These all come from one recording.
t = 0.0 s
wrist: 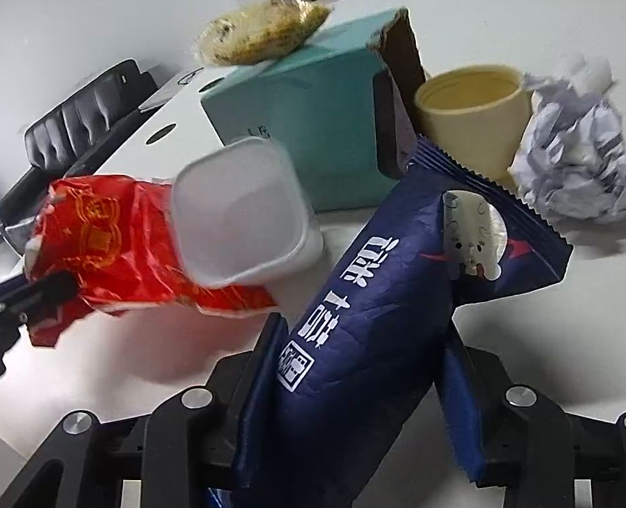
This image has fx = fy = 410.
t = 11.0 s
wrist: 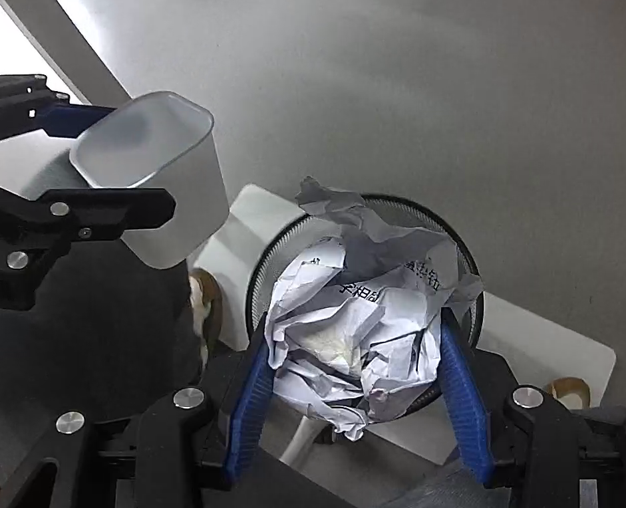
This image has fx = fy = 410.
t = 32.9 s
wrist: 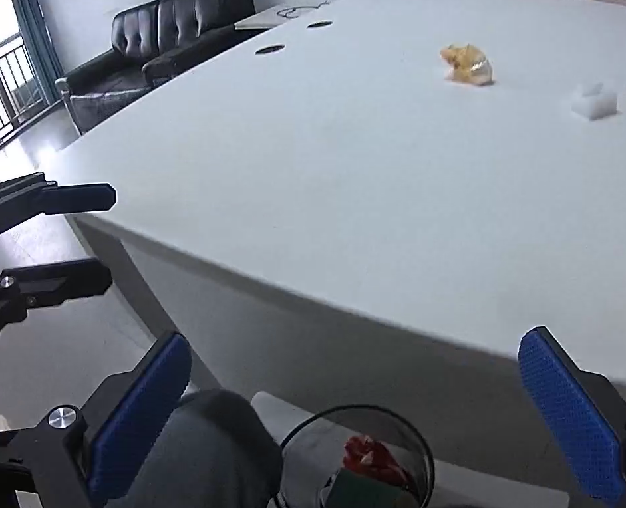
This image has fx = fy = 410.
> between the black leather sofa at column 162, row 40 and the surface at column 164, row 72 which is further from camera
The black leather sofa at column 162, row 40
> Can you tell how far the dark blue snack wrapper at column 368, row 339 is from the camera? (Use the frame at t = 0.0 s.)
8.8 centimeters
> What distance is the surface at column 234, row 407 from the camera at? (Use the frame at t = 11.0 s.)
8.0 centimeters
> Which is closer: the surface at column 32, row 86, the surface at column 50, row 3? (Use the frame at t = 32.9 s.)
The surface at column 50, row 3
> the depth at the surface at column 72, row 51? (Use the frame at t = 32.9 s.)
388.2 centimeters
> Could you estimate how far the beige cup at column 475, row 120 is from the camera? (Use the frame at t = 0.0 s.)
17.5 centimeters
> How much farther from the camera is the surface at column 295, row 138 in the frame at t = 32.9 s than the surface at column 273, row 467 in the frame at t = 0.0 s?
32.9 centimeters
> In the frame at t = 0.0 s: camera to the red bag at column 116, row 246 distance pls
21.5 centimeters
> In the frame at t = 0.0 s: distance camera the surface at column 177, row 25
194.3 centimeters
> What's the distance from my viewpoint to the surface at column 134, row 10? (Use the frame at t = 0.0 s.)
191.6 centimeters
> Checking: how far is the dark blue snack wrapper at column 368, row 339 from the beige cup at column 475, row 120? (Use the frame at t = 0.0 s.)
13.5 centimeters
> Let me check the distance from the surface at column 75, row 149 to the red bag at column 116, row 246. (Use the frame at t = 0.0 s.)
280.2 centimeters
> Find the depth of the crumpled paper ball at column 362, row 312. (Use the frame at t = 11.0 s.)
10.3 centimeters
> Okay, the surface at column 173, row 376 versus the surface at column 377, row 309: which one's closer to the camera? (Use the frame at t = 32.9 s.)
The surface at column 173, row 376
